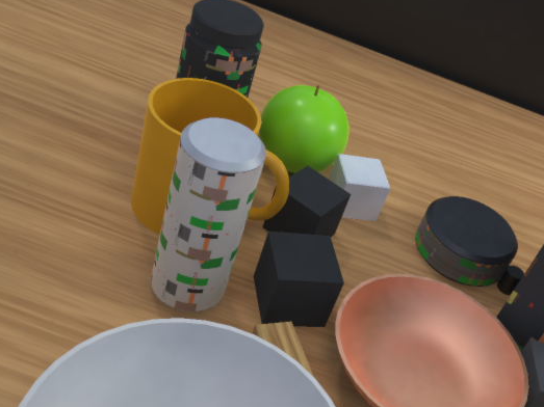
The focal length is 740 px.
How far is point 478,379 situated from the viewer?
52.7cm

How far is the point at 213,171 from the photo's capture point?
17.28 inches

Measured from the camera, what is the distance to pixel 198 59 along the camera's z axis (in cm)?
58.5

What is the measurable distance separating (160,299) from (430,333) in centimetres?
20.2

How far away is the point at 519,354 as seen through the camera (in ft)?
1.70

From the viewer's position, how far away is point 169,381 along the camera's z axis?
0.44m

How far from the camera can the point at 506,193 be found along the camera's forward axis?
0.74 metres

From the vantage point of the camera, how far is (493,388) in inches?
20.30

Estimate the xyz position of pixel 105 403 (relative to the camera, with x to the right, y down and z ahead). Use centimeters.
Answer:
(-9.3, 11.3, 42.6)

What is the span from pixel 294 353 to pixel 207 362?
0.07m

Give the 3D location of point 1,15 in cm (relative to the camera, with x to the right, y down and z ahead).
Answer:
(-26.7, -18.7, 75.6)

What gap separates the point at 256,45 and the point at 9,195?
8.67 inches

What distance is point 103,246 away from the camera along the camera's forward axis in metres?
0.55

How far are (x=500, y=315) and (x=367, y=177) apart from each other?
0.530 feet
